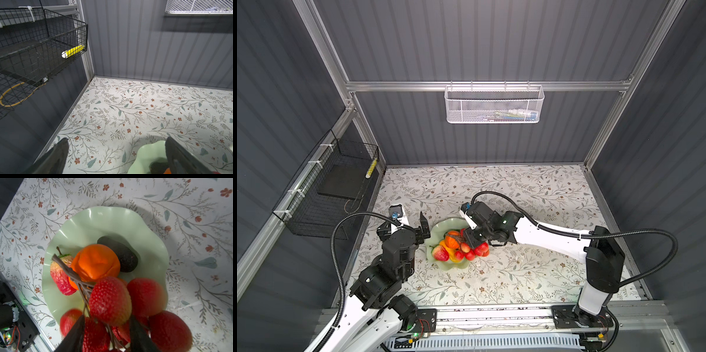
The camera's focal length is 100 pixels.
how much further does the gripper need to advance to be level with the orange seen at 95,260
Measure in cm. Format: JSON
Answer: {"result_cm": 6.3}
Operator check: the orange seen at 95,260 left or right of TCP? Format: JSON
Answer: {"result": "left"}
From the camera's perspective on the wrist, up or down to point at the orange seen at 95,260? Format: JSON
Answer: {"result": "up"}
